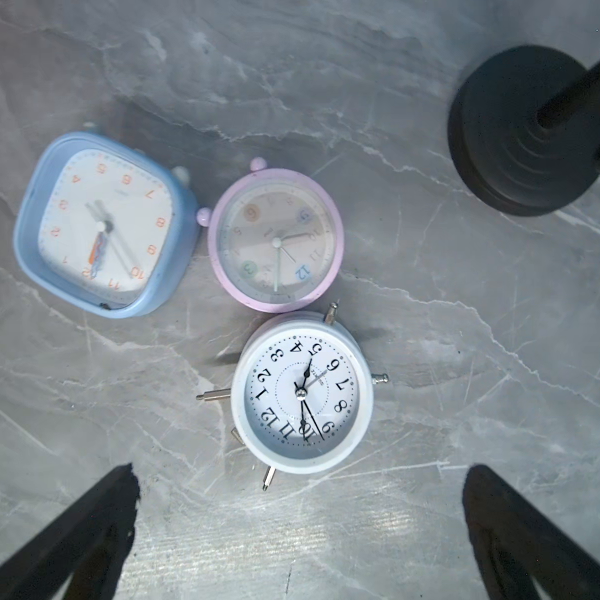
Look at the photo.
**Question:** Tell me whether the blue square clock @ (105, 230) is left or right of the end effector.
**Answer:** left

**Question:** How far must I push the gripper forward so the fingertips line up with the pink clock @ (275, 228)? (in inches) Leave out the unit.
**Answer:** 5.9

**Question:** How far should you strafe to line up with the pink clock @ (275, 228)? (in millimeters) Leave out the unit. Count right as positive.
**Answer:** -18

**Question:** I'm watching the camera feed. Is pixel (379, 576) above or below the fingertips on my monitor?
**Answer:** below

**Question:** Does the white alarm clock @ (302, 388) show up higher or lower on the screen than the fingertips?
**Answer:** higher

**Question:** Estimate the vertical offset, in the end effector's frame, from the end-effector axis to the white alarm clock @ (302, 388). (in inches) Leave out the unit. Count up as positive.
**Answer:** -1.8

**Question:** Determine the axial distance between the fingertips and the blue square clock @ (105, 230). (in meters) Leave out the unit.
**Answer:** 0.130

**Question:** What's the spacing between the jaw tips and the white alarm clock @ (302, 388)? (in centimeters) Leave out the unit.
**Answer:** 10.1

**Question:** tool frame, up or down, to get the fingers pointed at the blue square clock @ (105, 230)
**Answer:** up

